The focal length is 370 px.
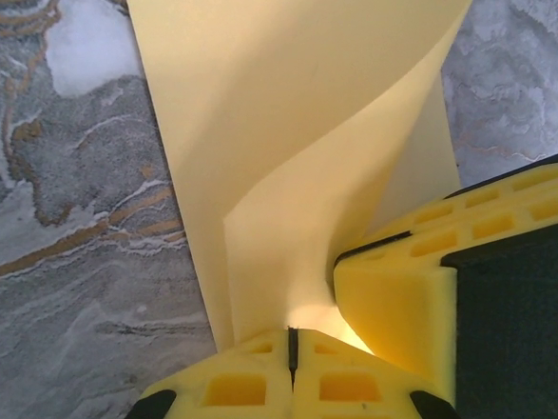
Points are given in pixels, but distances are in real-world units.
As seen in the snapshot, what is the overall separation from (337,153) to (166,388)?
0.069 m

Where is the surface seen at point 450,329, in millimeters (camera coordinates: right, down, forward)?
(31, 22, 66)

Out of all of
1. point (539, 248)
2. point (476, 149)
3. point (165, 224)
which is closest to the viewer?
point (539, 248)

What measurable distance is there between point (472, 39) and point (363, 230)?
0.082 metres

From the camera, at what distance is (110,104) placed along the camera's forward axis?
7.2 centimetres

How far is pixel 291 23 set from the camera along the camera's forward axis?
3.59 inches

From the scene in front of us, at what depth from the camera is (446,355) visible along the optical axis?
0.068m

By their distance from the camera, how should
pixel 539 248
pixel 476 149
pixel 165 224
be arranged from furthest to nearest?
pixel 476 149, pixel 165 224, pixel 539 248

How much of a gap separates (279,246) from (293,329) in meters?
0.020

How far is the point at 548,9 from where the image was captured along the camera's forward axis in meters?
0.154

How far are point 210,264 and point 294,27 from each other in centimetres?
6.1

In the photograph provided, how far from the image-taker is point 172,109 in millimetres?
78

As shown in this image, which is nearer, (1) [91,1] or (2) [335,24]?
(1) [91,1]

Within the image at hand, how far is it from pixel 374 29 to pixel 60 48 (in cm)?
7.9

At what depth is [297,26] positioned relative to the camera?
0.092 m

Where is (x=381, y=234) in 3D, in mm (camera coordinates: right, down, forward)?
(28, 7, 102)

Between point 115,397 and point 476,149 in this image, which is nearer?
point 115,397

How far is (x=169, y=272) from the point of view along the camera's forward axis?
80 millimetres

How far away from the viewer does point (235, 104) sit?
0.085 metres

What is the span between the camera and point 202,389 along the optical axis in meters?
0.064

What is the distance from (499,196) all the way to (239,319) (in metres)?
0.068

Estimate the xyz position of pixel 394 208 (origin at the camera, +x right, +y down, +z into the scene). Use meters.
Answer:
(0.035, 0.000, 0.114)
